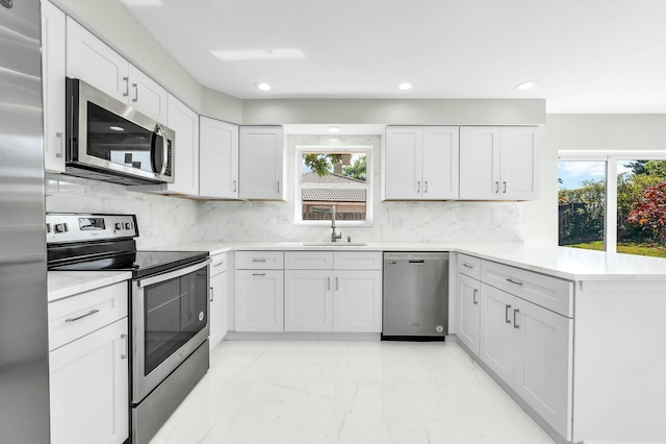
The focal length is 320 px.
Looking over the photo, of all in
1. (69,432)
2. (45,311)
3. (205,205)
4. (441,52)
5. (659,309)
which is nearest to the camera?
(45,311)

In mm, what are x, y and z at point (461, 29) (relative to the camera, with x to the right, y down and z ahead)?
(835, -1247, 2100)

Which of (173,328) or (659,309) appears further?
(173,328)

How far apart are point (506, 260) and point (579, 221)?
8.15 ft

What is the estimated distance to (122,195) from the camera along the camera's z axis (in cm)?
239

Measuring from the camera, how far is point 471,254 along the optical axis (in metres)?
2.65

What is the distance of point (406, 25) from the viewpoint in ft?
6.77

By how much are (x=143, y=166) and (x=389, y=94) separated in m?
2.28

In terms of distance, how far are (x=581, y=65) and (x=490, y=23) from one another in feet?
3.61

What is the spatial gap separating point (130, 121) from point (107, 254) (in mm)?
873

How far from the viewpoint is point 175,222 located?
10.4ft

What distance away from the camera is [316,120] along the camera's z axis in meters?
3.30

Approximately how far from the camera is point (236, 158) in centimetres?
331

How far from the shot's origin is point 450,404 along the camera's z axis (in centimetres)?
202

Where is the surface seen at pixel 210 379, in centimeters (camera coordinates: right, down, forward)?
(-87, 113, 231)

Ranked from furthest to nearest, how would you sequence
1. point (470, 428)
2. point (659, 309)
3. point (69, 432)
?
point (470, 428) → point (659, 309) → point (69, 432)

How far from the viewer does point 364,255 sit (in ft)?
10.0

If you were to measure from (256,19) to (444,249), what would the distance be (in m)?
2.38

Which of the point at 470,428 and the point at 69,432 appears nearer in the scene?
the point at 69,432

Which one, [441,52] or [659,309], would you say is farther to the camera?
[441,52]

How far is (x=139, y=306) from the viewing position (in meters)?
1.57

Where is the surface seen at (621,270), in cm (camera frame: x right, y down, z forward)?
(140, 23, 157)

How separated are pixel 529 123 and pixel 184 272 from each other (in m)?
3.40
